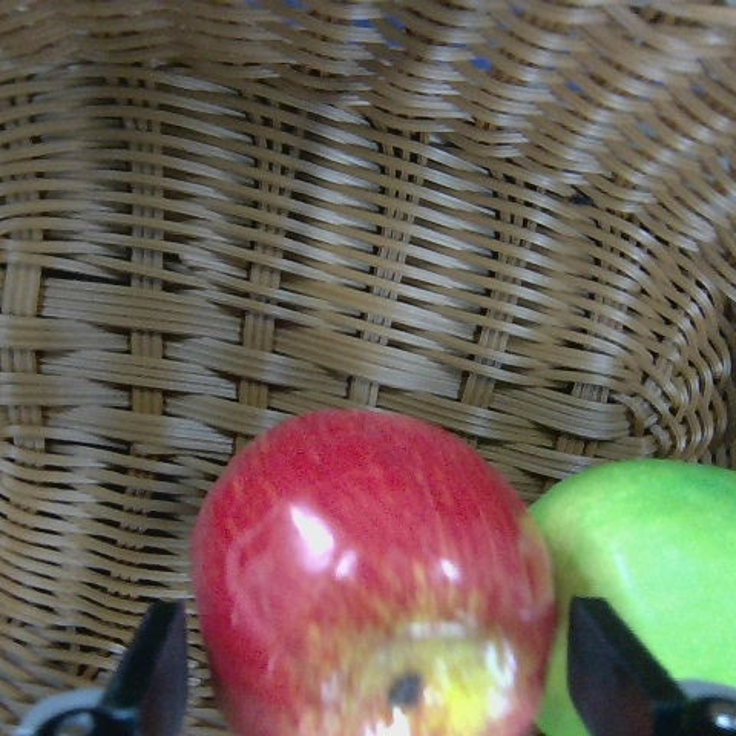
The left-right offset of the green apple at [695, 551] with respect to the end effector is 7 centimetres right.
